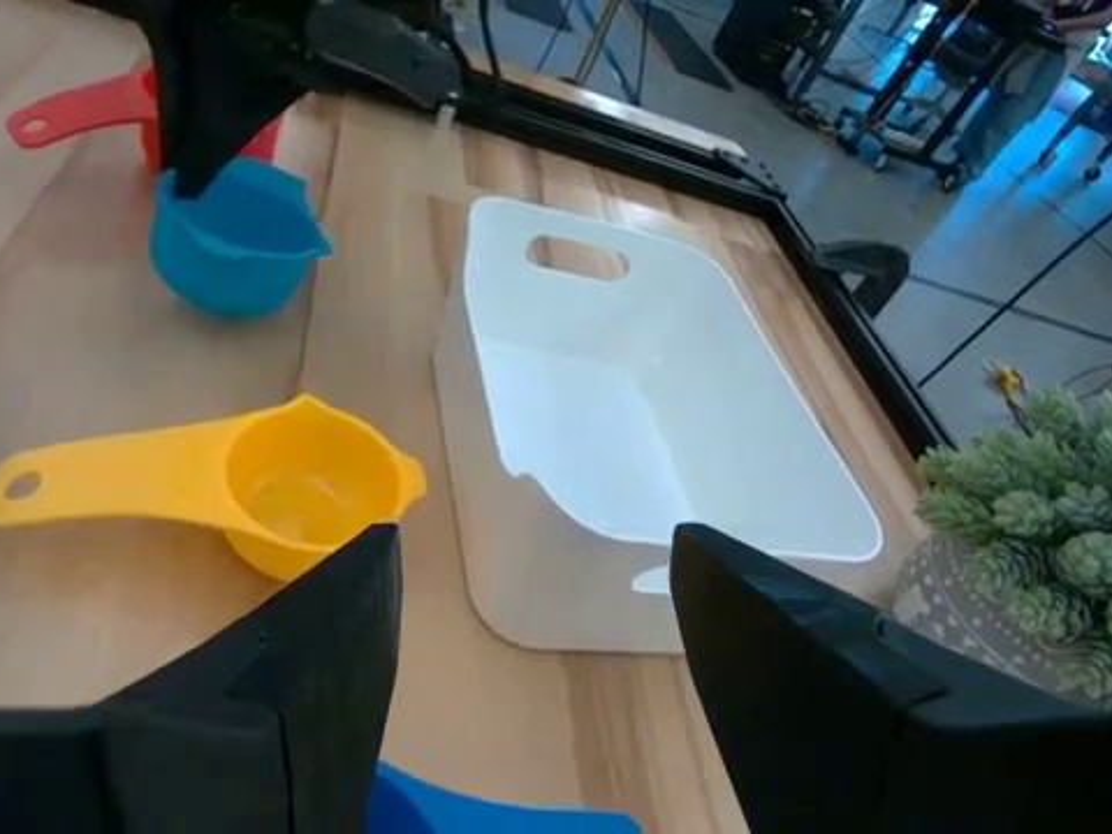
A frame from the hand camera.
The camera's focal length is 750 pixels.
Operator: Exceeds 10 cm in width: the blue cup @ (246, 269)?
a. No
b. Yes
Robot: a
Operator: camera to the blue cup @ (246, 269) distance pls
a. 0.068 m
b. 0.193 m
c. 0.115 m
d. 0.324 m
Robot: d
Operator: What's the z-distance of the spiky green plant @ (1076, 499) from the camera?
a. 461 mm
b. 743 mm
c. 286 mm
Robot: c
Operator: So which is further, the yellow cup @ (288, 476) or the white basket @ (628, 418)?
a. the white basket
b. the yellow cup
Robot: a
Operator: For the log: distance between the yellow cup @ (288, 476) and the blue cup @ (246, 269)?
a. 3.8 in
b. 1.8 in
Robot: a
